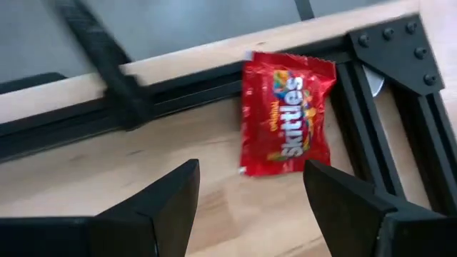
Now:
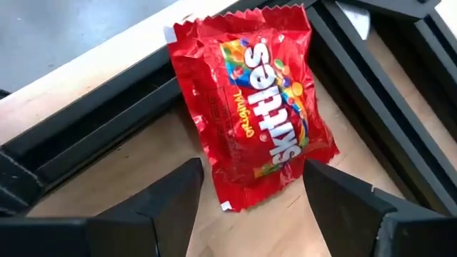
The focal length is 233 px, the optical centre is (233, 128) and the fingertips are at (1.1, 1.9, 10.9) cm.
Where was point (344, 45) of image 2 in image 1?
[357, 95]
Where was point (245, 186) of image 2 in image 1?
[259, 162]
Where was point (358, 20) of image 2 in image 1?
[375, 82]
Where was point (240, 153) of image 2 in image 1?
[263, 139]
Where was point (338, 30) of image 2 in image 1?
[357, 85]
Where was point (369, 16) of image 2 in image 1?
[383, 82]
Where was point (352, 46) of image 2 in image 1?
[363, 98]
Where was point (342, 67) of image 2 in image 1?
[350, 109]
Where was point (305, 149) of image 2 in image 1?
[305, 153]
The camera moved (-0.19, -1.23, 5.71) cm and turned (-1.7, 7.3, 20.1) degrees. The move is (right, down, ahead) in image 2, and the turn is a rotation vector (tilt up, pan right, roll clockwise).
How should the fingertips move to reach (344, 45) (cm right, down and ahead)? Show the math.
Match in image 1: (357, 95)
Lens distortion: small
Without the rotation = (357, 95) rotated by (1.7, -7.3, -20.1) degrees = (304, 56)
Disparity in x = 304 - 344 = -40 px
Pixels from centre = 304 - 233 = 71 px
Depth = (focal length · move right - pixels from centre · move ahead) / disparity = (233 · (-0.19) - 71 · 5.71) / (-40) = (-44.27 - 405.41) / (-40) = -449.68 / (-40) = 11.2 cm
Right of the camera = (x - centre x) · depth / focal length = (344 - 233) · 11.2 / 233 = 5.3 cm
Down from the camera = (y - centre y) · depth / focal length = (45 - 128) · 11.2 / 233 = -4.0 cm
From the fingertips = (right, down, depth) - fingertips = (5.3, -4.0, 11.2) - (1.1, 1.9, 10.9) = (4.2, -5.9, 0.3) cm
Would closing now pinch that exact spot? no
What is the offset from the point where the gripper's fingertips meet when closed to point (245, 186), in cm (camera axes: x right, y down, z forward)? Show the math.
Match in image 1: (259, 162)
Lens distortion: small
Without the rotation = (259, 162) rotated by (1.7, -7.3, -20.1) degrees = (239, 149)
Disparity in y = 149 - 186 = -37 px
Pixels from centre = 149 - 128 = 21 px
Depth = (focal length · move down - pixels from centre · move ahead) / disparity = (233 · (-1.23) - 21 · 5.71) / (-37) = (-286.59 - 119.91) / (-37) = -406.5 / (-37) = 11.0 cm
Right of the camera = (x - centre x) · depth / focal length = (245 - 233) · 11.0 / 233 = 0.6 cm
Down from the camera = (y - centre y) · depth / focal length = (186 - 128) · 11.0 / 233 = 2.7 cm
From the fingertips = (right, down, depth) - fingertips = (0.6, 2.7, 11.0) - (1.1, 1.9, 10.9) = (-0.5, 0.8, 0.1) cm
Would closing now pinch that exact spot? yes
